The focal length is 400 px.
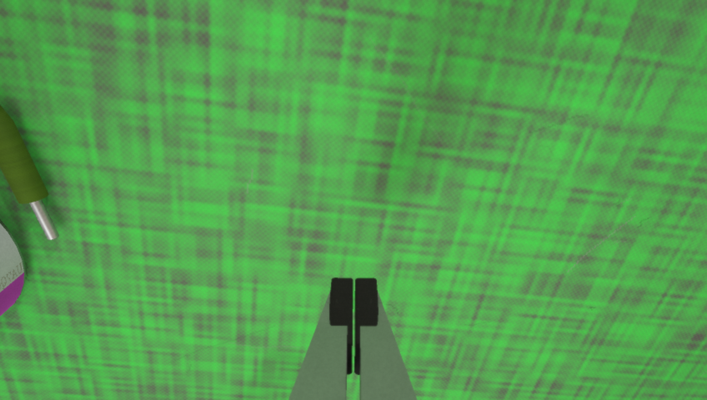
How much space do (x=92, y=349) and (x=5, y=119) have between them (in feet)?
0.376

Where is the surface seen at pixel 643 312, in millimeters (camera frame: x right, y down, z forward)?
(141, 55, 194)

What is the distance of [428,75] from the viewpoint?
0.142 metres

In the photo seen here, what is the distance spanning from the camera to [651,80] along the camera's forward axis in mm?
145

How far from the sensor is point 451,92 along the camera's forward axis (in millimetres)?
145

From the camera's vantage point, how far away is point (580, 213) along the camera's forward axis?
16.9cm

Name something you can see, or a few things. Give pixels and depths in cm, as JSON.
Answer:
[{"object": "plug", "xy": [23, 173], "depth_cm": 14.5}]

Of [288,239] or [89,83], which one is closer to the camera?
[89,83]

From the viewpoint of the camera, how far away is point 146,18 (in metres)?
0.132

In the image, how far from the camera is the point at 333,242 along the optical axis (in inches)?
6.75

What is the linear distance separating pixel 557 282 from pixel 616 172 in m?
0.056

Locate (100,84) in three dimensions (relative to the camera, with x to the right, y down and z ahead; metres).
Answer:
(-0.089, -0.040, 0.140)

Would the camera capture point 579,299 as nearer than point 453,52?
No

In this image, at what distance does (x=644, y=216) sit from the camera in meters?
0.170

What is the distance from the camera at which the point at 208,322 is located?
0.618 ft

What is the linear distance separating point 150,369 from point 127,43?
0.155 m

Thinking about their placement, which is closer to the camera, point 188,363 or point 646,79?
point 646,79
